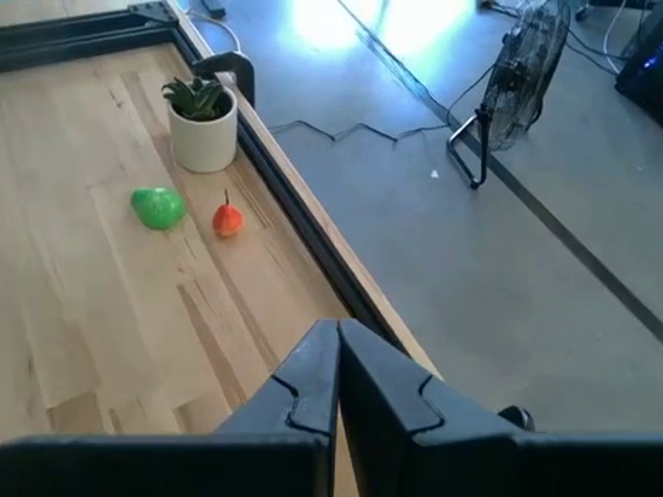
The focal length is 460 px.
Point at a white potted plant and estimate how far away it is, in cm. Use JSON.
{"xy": [202, 100], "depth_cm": 49.3}
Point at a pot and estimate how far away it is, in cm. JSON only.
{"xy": [202, 141], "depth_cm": 50.0}
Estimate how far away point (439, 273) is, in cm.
158.3
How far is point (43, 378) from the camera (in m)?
0.383
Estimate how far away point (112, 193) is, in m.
0.506
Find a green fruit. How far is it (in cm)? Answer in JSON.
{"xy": [158, 205], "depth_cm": 48.1}
